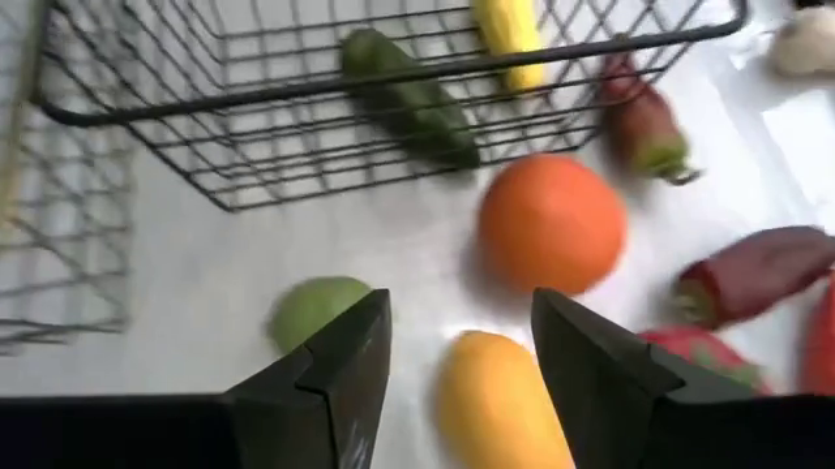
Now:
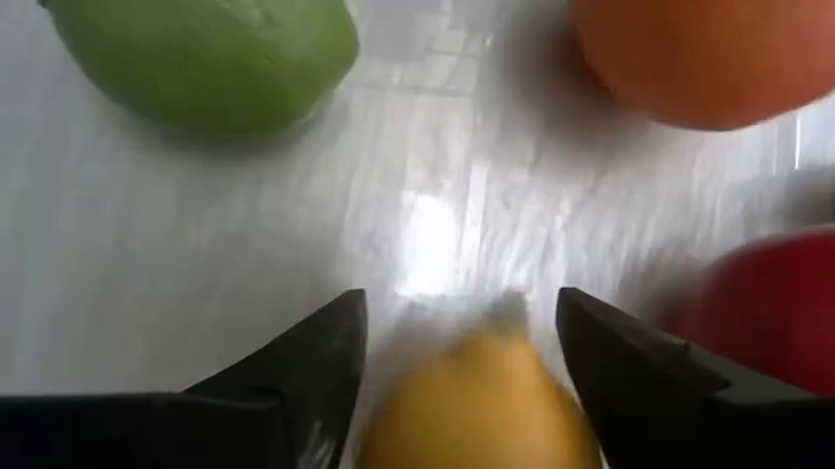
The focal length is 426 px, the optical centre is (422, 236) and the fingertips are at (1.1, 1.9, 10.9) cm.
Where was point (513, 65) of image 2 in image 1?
[452, 270]
